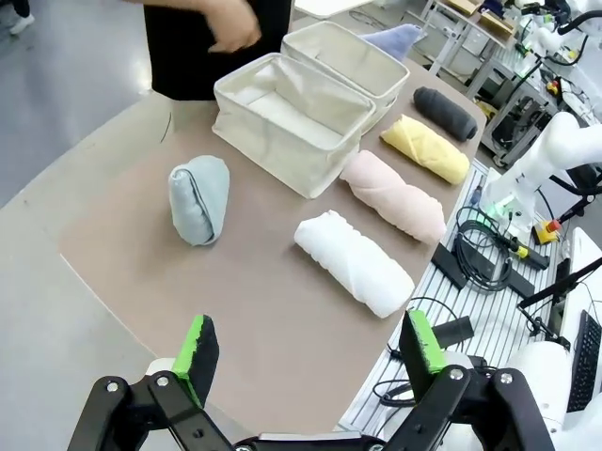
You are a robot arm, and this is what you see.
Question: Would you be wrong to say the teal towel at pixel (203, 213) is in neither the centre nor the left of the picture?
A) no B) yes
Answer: B

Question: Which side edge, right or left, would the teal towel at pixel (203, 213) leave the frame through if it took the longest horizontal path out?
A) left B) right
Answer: B

